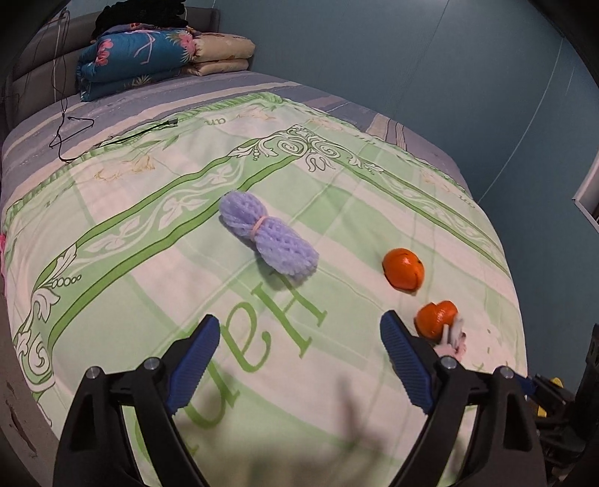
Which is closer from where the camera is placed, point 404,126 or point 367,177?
point 367,177

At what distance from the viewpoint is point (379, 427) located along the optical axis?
0.15 meters

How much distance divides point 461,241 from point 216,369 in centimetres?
47.2

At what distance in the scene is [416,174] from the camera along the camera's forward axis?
530 millimetres

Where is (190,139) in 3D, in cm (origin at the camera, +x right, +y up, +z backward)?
(-21.6, 22.6, -37.6)

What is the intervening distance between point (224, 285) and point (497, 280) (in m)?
0.49

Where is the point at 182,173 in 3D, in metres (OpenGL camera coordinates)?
(-0.184, 0.127, -0.310)

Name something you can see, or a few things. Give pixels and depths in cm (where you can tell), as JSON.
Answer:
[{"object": "purple foam net", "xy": [268, 240]}, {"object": "green bedspread", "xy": [150, 232], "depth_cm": 22.2}, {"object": "black cable", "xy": [71, 127]}]

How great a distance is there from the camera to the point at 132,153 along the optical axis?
31.2cm

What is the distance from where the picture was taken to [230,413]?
0.458ft

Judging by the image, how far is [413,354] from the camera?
77mm

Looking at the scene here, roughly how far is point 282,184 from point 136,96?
0.94 m

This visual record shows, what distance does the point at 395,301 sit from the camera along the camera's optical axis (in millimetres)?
258

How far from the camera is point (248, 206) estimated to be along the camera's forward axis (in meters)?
0.25

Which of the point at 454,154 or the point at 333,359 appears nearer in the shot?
the point at 333,359

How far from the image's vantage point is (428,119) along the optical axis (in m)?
1.18

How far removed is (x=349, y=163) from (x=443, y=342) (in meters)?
0.40

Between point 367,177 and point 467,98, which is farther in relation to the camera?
point 467,98
